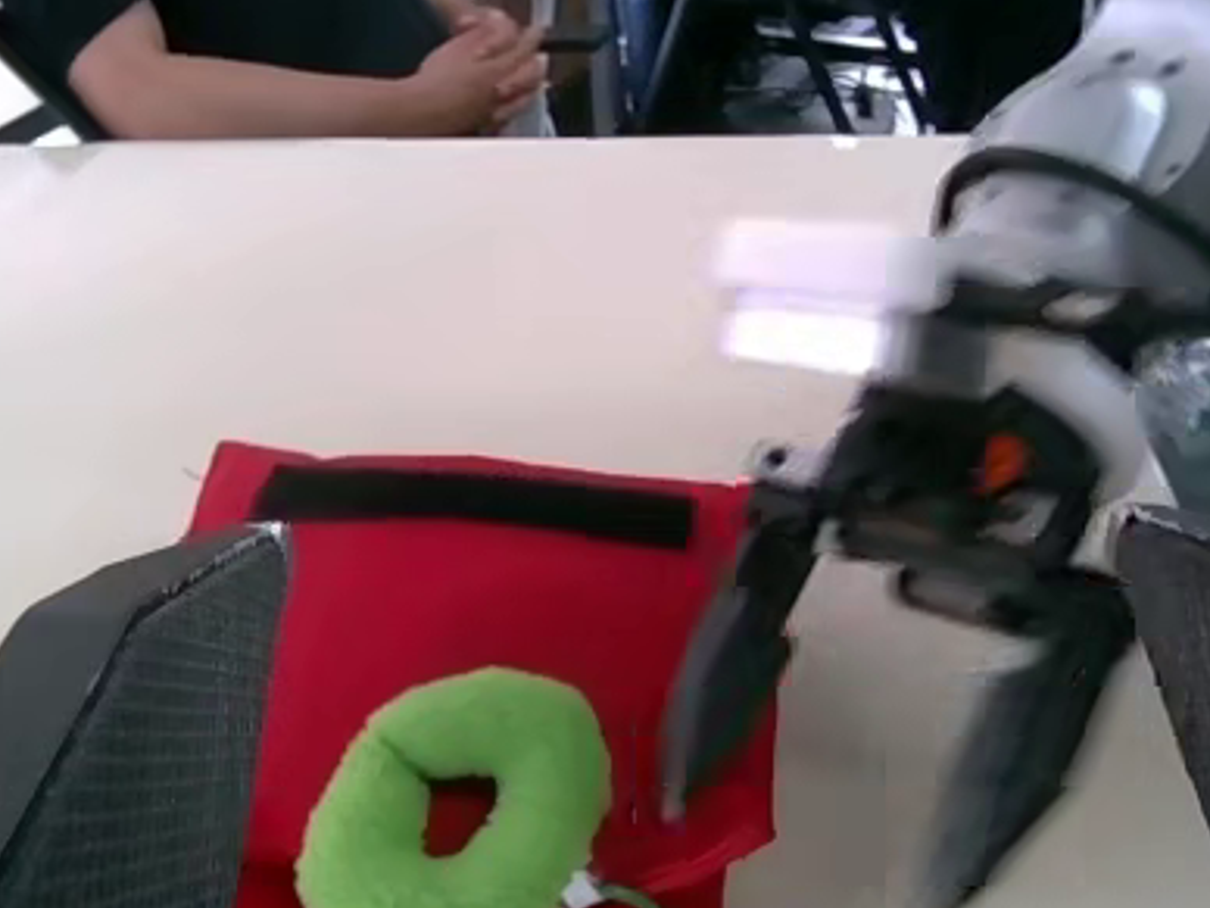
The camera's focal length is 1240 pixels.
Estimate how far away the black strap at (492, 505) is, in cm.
39.2
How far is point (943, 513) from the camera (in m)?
0.263
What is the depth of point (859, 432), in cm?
26.8
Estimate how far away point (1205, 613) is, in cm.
8.9
